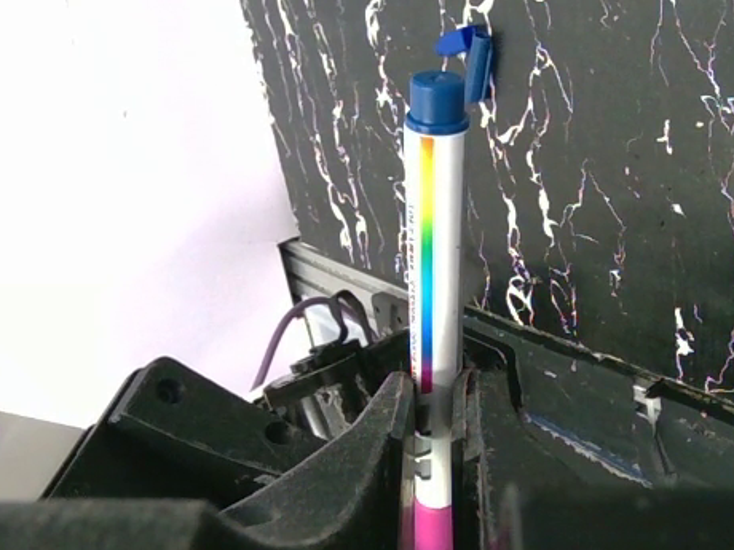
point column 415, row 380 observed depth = 139 millimetres
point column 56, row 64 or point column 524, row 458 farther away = Point column 56, row 64
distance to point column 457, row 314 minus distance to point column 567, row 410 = -324 millimetres
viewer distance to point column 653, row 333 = 355 millimetres
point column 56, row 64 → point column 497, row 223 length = 453 millimetres
